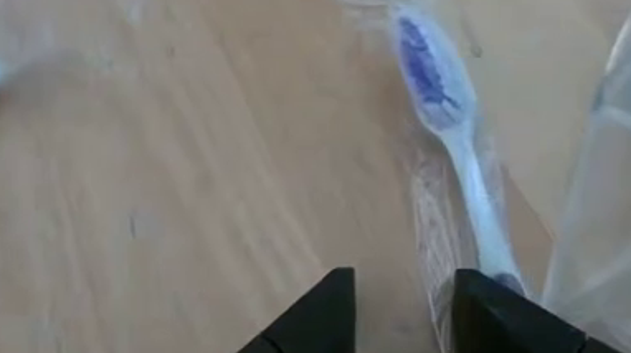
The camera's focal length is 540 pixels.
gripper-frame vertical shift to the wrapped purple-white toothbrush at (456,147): up: 1.1 inches
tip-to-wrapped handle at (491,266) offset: right: 0.6 inches, up: 0.3 inches, back: 0.2 inches
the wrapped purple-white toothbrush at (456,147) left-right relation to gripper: right
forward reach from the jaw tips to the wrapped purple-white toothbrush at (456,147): 0.4 inches
